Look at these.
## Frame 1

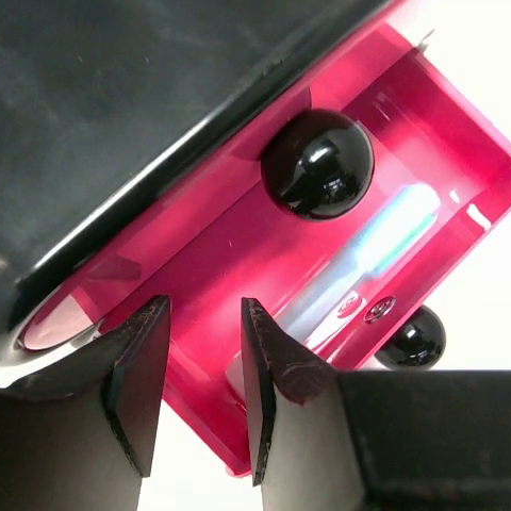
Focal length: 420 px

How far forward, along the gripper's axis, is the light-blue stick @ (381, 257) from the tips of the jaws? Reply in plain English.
Ignoring sideways offset, the light-blue stick @ (381, 257) is ahead of the fingertips along the gripper's axis by 2.9 cm.
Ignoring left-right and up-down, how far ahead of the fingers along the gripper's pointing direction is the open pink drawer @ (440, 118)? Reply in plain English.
The approach depth from the fingertips to the open pink drawer @ (440, 118) is about 8.1 cm.
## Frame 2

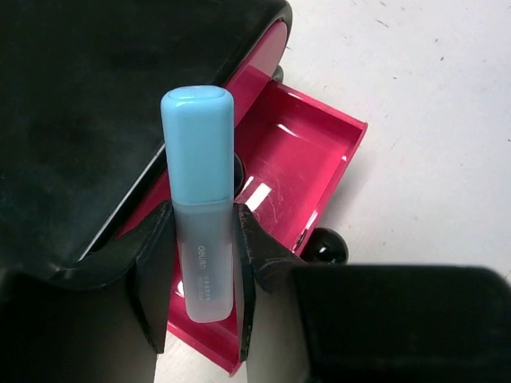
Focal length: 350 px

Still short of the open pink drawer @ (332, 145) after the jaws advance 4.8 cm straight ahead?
Yes.
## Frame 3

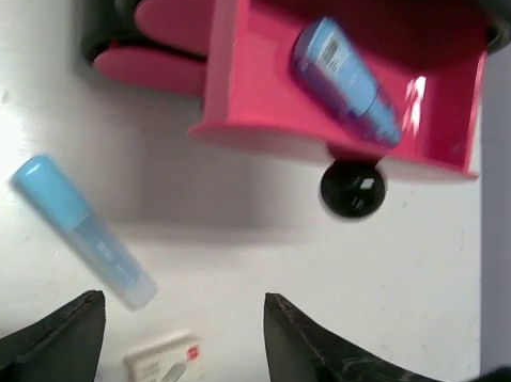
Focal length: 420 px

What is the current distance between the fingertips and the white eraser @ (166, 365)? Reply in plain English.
The white eraser @ (166, 365) lies roughly 15.7 cm from the fingertips.
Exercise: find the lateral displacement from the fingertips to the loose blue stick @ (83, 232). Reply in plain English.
To be in line with the loose blue stick @ (83, 232), the fingertips should slide 6.6 cm left.
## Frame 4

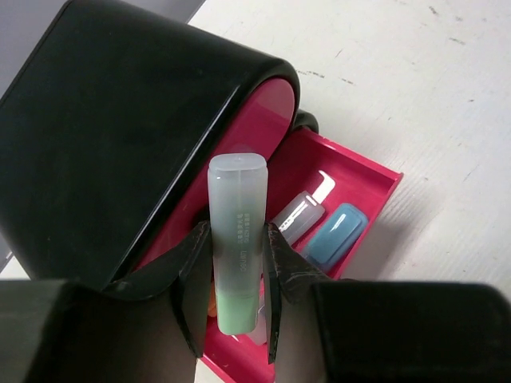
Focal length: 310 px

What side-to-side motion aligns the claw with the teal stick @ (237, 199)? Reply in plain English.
Measured left/right from the fingertips, the teal stick @ (237, 199) sits 0.1 cm right.
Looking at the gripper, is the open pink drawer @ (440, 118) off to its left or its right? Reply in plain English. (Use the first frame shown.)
Relative to my fingers, the open pink drawer @ (440, 118) is on my right.
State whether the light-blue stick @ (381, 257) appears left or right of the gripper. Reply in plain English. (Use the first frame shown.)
The light-blue stick @ (381, 257) lies to the gripper's right.
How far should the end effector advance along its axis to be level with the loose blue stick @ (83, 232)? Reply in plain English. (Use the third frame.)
The approach depth from the fingertips to the loose blue stick @ (83, 232) is about 9.3 cm.
